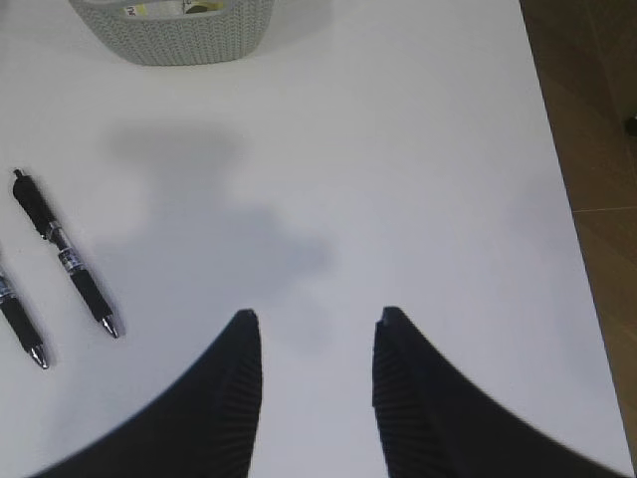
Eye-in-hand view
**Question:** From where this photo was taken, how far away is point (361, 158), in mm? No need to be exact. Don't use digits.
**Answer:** Three hundred ninety-seven millimetres.

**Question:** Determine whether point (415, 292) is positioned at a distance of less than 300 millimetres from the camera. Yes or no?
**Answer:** No.

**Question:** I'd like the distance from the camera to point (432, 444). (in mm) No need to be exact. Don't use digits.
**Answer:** Seventy-one millimetres.

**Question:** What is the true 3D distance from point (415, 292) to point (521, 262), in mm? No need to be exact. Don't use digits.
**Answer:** Eighty-eight millimetres.

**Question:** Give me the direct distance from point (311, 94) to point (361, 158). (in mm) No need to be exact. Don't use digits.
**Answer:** Seventy-one millimetres.

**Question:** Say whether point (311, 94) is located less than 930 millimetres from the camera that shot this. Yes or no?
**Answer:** Yes.

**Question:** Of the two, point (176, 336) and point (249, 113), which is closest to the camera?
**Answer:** Point (176, 336).

